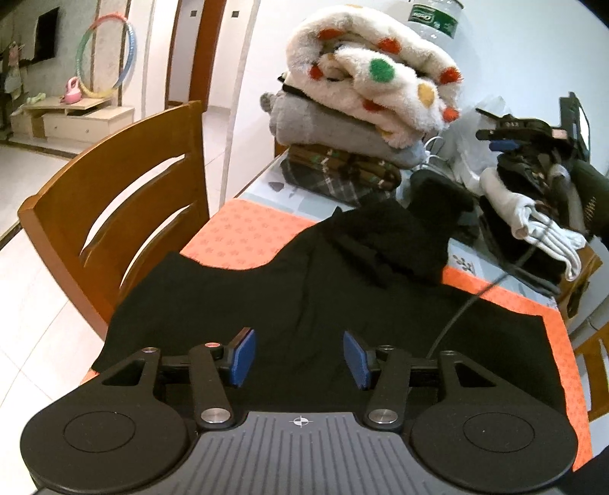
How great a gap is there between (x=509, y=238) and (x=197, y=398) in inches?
27.08

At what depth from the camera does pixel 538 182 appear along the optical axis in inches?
17.47

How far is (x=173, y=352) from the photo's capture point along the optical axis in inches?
9.82

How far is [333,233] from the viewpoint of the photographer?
0.413 m

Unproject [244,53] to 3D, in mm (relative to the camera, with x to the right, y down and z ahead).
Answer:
(-241, -910, 964)

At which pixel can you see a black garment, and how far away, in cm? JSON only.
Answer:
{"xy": [343, 289], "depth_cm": 35.7}

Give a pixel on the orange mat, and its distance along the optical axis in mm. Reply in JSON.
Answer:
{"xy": [244, 232], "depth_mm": 408}

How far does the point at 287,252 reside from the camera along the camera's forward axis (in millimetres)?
382

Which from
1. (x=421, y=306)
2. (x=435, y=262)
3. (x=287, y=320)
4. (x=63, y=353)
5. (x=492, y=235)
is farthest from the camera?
(x=63, y=353)

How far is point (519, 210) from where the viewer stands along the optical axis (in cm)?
44.7

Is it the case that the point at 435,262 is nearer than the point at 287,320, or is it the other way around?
the point at 287,320

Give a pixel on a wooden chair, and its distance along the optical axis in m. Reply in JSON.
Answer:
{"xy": [114, 213], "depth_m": 0.380}

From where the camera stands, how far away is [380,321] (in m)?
0.335

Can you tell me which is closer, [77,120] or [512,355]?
[512,355]

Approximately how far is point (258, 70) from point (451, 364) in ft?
4.237

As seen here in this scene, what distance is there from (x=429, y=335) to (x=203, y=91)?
3.618 meters

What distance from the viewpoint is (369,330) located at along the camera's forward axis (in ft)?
1.059

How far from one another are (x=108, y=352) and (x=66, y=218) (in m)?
0.165

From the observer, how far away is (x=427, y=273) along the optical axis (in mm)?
397

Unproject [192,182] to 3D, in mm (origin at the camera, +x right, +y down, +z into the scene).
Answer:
(-229, -175, 553)

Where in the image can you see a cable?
(468, 305)
